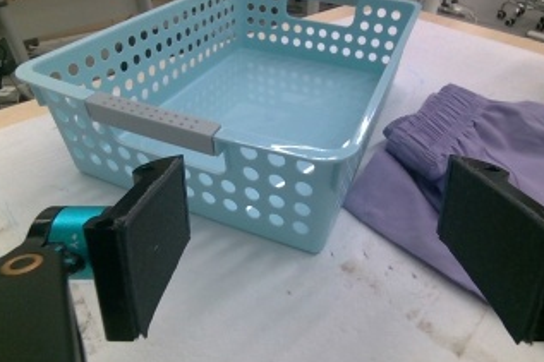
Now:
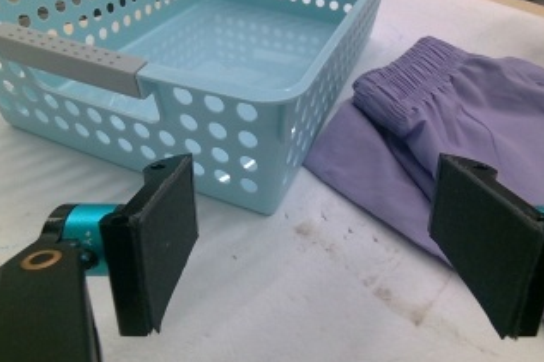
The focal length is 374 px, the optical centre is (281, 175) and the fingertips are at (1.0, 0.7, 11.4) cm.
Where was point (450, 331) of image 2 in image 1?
out of view
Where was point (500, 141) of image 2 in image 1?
[523, 182]
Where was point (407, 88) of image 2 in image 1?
[435, 135]
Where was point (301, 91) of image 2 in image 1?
[353, 151]
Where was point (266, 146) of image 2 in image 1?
[320, 195]
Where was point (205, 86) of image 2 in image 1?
[270, 146]
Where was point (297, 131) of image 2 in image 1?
[344, 180]
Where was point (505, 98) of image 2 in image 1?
[525, 141]
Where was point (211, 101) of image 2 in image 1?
[274, 158]
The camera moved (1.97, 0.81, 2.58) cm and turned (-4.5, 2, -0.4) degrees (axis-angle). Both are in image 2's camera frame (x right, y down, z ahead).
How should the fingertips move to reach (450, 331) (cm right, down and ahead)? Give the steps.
In image 1: out of view, so can't triangulate
Estimated depth ≈ 16.6 cm
Right of the camera = (x - centre x) × depth / focal length = (450 - 281) × 16.6 / 374 = 7.5 cm
Down from the camera = (y - centre y) × depth / focal length = (331 - 175) × 16.6 / 374 = 6.9 cm
From the fingertips = (right, down, depth) - fingertips = (7.5, 6.9, 16.6) - (1.0, 0.7, 11.4) = (6.5, 6.2, 5.2) cm
Between the fingers? no
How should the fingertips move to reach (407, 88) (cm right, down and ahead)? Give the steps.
In image 1: (435, 135)
Lens distortion: small
With the camera's turn undone = (435, 135) rotated by (4.5, -2, 0.4) degrees = (422, 107)
Parallax in y = 107 - 88 = 19 px
Pixels from centre = 107 - 175 = -68 px
Depth = (focal length × move down - pixels from centre × move ahead) / parallax = (374 × 0.81 - (-68) × 2.58) / 19 = (302.94 - (-175.44)) / 19 = 478.38 / 19 = 25.2 cm
Right of the camera = (x - centre x) × depth / focal length = (407 - 281) × 25.2 / 374 = 8.5 cm
Down from the camera = (y - centre y) × depth / focal length = (88 - 175) × 25.2 / 374 = -5.9 cm
From the fingertips = (right, down, depth) - fingertips = (8.5, -5.9, 25.2) - (1.0, 0.7, 11.4) = (7.5, -6.6, 13.8) cm
Between the fingers? no
